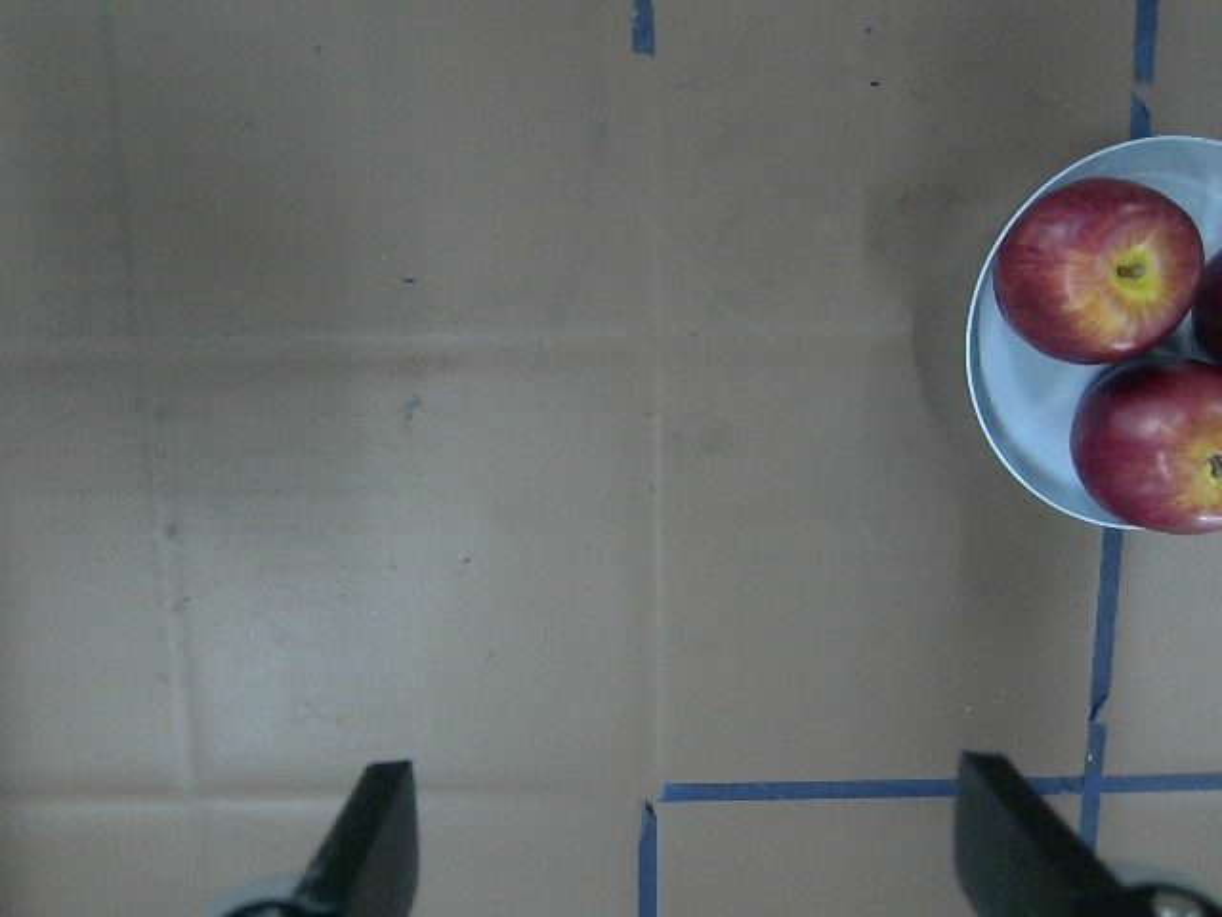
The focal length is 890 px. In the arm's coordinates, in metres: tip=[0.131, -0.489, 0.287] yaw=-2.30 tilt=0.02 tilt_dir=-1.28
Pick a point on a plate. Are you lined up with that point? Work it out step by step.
Plate: pixel (1012, 421)
Where the gripper would land: (638, 525)
Error right in the image ≈ 0.184 m
Error up in the image ≈ 0.049 m
Image right, in the arm's axes = (cos(yaw), sin(yaw)) = (cos(-2.30), sin(-2.30)) = (-0.666, -0.746)
Image up, in the arm's axes = (-sin(yaw), cos(yaw)) = (0.746, -0.666)
Move = error right × image right + error up × image up = 0.184 × (-0.666, -0.746) + 0.049 × (0.746, -0.666) = (-0.086, -0.170) m
Target = tip + move = (0.131, -0.489) + (-0.086, -0.170) = (0.045, -0.659) m
Distance to move = √((-0.086)² + (-0.170)²) = 0.191 m
Lined up (within 0.02 m)? 0.191 ≥ 0.02, so no
